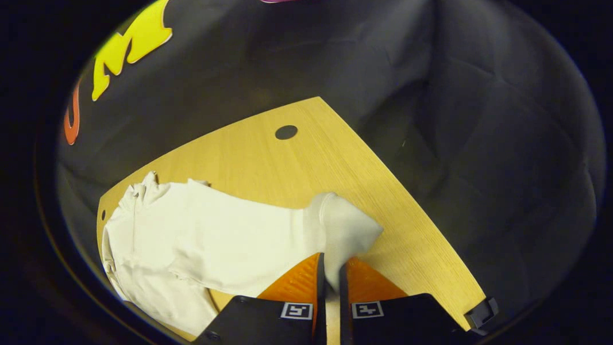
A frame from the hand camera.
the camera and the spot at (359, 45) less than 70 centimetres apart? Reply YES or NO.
YES

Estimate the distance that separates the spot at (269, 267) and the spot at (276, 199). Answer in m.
That's roughly 0.125 metres.

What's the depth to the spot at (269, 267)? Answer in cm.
Roughly 21.8 centimetres.

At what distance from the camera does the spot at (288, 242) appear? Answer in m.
That's 0.239 metres.

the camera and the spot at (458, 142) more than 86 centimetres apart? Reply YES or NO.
NO

